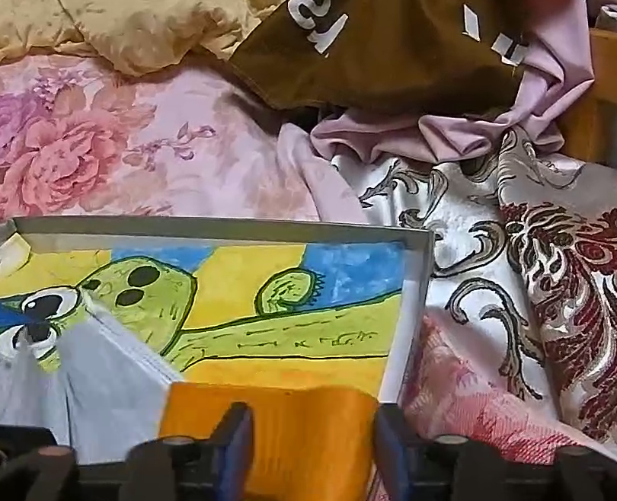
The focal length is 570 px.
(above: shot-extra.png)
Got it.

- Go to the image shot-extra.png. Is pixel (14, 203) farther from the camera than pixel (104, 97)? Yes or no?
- No.
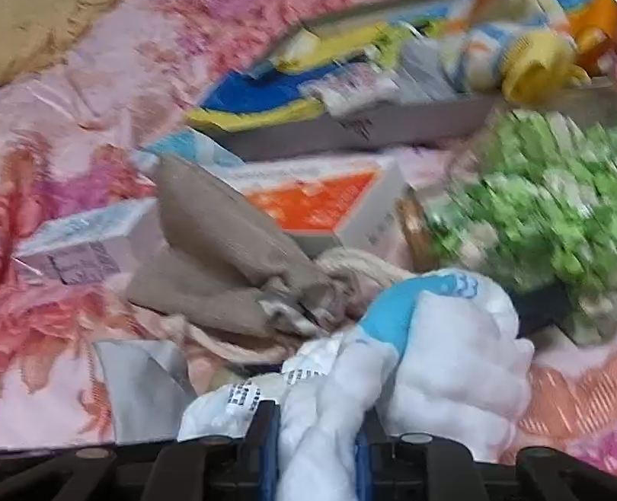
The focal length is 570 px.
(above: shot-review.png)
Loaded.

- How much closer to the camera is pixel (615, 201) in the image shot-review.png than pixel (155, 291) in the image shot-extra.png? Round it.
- 6 inches.
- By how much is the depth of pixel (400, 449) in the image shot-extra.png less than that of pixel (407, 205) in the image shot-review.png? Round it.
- 7 inches.
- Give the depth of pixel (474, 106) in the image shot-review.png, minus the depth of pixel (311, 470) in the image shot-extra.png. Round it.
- 8 inches.
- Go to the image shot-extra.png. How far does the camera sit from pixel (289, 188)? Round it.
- 19 inches.
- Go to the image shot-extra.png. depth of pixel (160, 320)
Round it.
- 14 inches.
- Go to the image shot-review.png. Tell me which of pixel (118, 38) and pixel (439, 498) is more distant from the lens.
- Pixel (118, 38).
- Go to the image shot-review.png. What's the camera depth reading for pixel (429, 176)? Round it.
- 14 inches.
